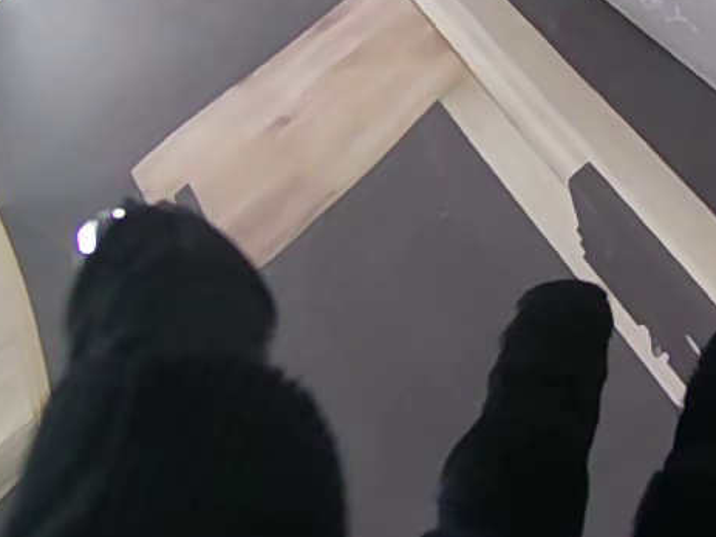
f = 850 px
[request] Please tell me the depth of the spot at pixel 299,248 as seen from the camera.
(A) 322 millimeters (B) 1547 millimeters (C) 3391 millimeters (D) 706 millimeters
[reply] (D) 706 millimeters
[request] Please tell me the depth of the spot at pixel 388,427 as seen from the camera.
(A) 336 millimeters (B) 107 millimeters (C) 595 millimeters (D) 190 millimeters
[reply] (C) 595 millimeters
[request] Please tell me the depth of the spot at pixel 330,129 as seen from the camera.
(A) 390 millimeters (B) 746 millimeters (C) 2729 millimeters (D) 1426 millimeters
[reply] (B) 746 millimeters
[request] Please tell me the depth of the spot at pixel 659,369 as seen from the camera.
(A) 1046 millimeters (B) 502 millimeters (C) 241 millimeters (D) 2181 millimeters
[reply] (B) 502 millimeters
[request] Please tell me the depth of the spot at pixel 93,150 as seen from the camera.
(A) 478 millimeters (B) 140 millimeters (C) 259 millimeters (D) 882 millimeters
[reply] (D) 882 millimeters
